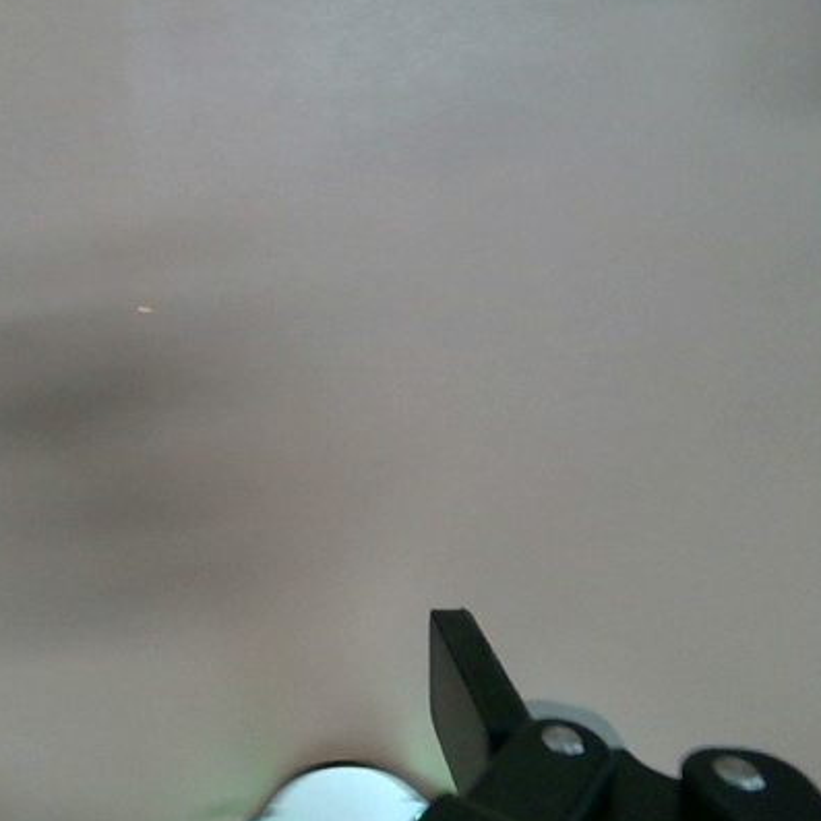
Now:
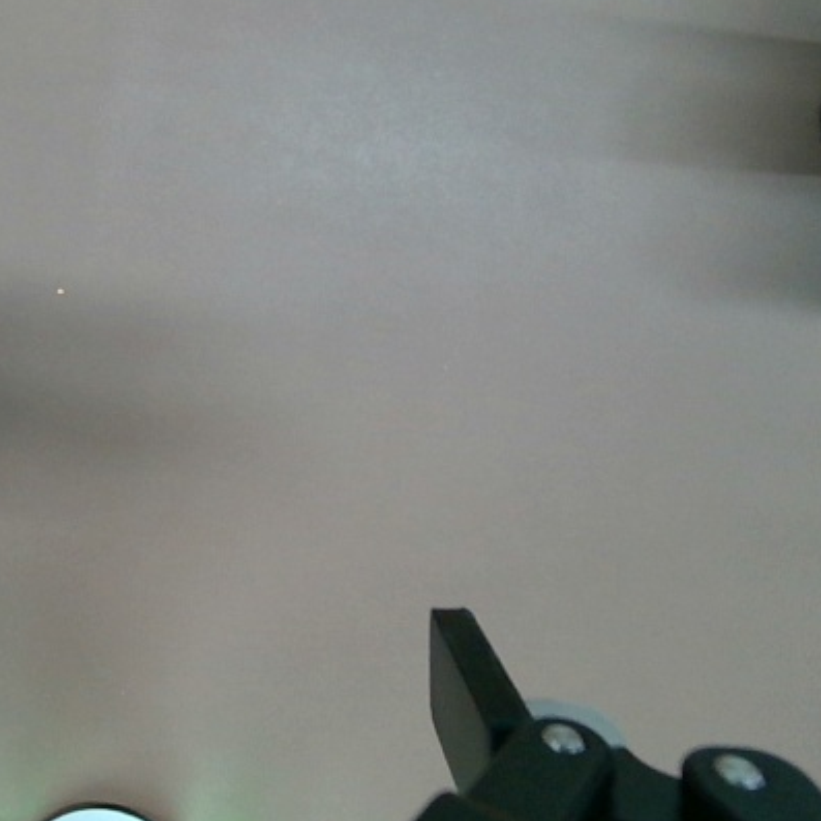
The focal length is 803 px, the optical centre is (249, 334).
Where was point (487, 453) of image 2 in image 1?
[610, 342]
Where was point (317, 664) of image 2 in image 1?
[494, 587]
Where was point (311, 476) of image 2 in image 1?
[439, 414]
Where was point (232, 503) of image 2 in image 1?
[369, 461]
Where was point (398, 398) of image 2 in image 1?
[505, 313]
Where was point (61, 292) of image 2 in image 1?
[144, 310]
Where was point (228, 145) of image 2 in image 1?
[263, 115]
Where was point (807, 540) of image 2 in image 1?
out of view
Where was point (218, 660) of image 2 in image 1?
[397, 609]
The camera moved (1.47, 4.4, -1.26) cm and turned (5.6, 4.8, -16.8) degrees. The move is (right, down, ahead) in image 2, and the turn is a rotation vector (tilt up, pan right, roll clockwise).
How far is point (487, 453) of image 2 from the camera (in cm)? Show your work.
Same point in image 1: (610, 342)
Lens distortion: small
With the camera's turn undone = (610, 342) rotated by (-5.6, -4.8, 16.8) degrees = (508, 511)
Disparity in y = 511 - 453 = 58 px
Pixels from centre = 511 - 334 = 177 px
Depth = (focal length · move down - pixels from centre · move ahead) / disparity = (803 · 4.4 - 177 · (-1.26)) / 58 = (3533.2 - (-223.02)) / 58 = 3756.22 / 58 = 64.8 cm
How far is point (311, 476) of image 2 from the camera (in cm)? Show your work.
Same point in image 1: (439, 414)
Lens distortion: small
With the camera's turn undone = (439, 414) rotated by (-5.6, -4.8, 16.8) degrees = (330, 534)
Disparity in y = 534 - 476 = 58 px
Pixels from centre = 534 - 334 = 200 px
Depth = (focal length · move down - pixels from centre · move ahead) / disparity = (803 · 4.4 - 200 · (-1.26)) / 58 = (3533.2 - (-252)) / 58 = 3785.2 / 58 = 65.3 cm
